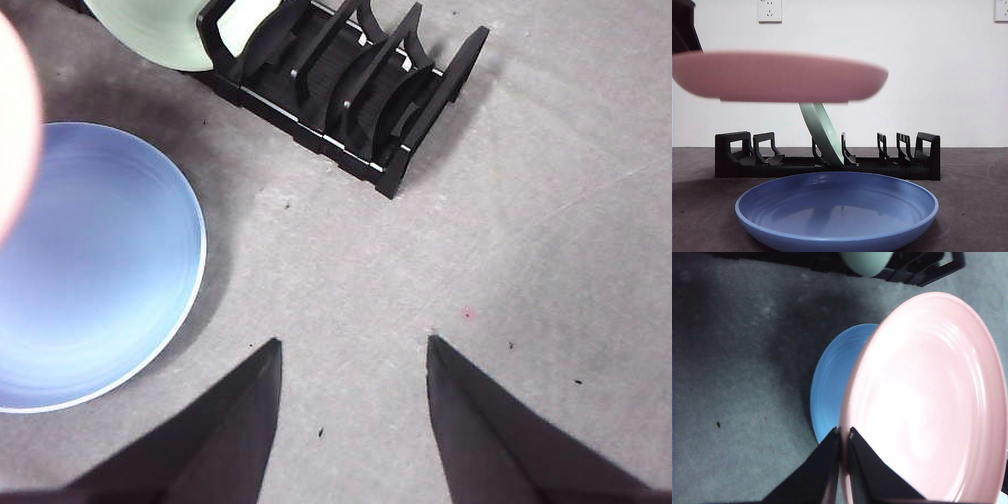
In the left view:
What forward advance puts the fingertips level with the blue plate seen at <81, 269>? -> The blue plate seen at <81, 269> is 22.2 centimetres ahead.
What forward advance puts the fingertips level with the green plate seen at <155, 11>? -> The green plate seen at <155, 11> is 28.8 centimetres ahead.
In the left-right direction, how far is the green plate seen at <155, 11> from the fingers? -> For the green plate seen at <155, 11>: 14.0 centimetres left.
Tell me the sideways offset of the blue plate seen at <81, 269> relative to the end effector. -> 19.3 centimetres left to line up with the blue plate seen at <81, 269>.
